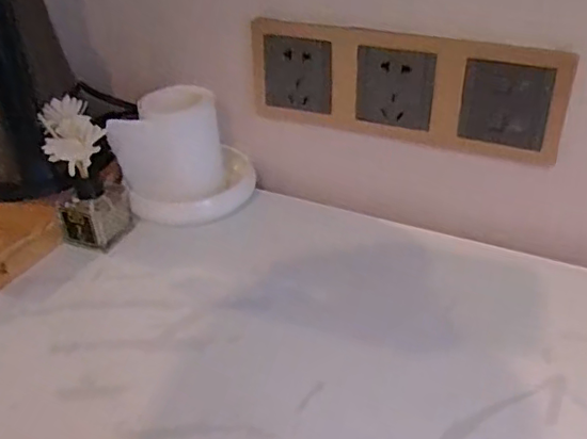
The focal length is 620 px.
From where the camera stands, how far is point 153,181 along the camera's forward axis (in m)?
0.530

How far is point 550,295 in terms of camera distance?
44.9 centimetres

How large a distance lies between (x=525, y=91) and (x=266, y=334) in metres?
0.255

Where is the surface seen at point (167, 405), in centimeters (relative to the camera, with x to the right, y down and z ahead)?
(-7.9, 11.6, 38.6)

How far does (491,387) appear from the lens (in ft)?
1.277

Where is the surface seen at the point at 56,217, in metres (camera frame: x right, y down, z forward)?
(-0.197, -0.001, 0.515)

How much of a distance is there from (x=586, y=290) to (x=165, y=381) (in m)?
0.310

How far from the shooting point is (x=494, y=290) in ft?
1.495

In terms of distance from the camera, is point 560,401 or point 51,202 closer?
point 560,401

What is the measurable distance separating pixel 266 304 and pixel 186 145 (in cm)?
15.9

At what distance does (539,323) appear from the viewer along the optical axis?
426 millimetres

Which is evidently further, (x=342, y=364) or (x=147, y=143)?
(x=147, y=143)

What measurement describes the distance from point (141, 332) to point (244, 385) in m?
0.093

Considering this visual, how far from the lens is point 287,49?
521 mm

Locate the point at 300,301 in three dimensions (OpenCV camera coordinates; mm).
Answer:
(5, 61, 464)

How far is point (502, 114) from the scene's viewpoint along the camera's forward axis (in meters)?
0.464

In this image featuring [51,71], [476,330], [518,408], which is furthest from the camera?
[51,71]

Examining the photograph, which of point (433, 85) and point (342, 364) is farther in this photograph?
point (433, 85)

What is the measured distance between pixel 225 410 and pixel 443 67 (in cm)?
29.2

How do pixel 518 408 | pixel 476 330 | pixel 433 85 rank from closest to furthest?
pixel 518 408
pixel 476 330
pixel 433 85

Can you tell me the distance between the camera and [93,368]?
0.413 meters

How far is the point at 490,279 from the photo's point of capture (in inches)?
18.34

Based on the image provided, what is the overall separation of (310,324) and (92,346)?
15.2cm
